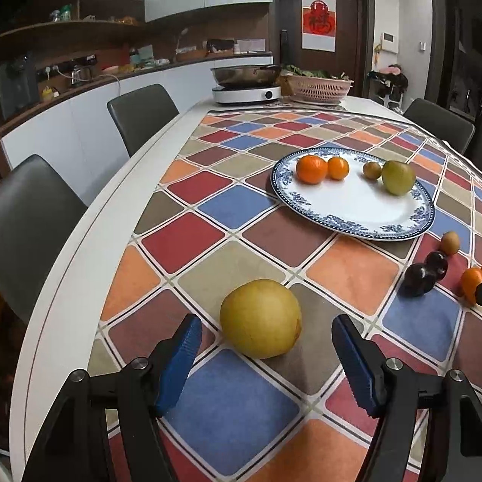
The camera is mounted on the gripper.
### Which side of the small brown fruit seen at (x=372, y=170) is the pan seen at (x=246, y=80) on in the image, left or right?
Left

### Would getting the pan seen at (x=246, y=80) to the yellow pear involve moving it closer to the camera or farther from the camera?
Closer

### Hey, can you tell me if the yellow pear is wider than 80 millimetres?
No

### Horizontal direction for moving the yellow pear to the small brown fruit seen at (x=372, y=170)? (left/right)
Right

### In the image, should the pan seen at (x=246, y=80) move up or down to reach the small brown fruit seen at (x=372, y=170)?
Down

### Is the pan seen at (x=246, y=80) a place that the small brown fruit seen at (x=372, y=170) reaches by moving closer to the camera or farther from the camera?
Farther

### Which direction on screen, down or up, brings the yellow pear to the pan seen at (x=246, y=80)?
Up

